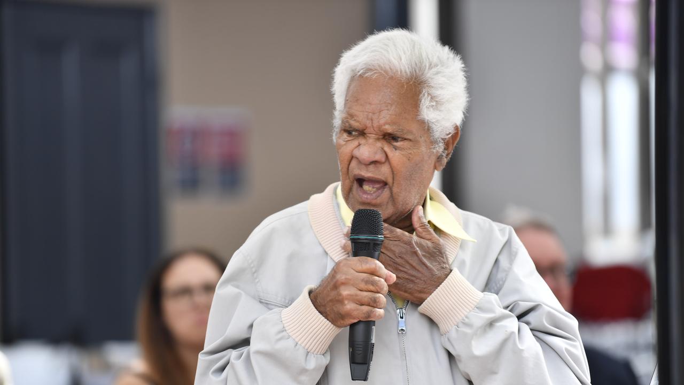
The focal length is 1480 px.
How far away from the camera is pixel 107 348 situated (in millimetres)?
9617

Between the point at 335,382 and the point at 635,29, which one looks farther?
the point at 635,29

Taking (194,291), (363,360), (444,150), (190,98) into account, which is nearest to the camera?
(363,360)

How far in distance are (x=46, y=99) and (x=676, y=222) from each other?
7.37 metres

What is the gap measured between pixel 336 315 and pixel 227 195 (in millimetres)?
7790

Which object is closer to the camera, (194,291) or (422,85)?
(422,85)

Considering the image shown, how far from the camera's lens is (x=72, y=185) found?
948 cm

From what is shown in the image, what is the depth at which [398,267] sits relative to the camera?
2523mm

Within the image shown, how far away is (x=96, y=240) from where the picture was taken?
9.63m

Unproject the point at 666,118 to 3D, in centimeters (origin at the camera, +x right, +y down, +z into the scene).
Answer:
(52, -12, 236)

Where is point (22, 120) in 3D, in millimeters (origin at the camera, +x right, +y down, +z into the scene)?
(-1979, -446, 9180)

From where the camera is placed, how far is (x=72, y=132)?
9430 millimetres

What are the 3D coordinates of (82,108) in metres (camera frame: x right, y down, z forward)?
(-1.66, -0.53, 9.45)

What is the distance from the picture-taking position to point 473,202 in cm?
939

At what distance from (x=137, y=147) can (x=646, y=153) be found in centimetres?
507

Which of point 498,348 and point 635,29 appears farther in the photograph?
point 635,29

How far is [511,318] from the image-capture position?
2518 mm

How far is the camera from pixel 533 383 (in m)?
2.47

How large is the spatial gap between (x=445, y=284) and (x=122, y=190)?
735cm

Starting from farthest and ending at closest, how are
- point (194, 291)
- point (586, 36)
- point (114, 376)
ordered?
1. point (586, 36)
2. point (114, 376)
3. point (194, 291)

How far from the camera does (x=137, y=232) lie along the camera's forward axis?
386 inches

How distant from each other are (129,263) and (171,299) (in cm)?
459

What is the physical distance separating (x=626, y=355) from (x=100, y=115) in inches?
144
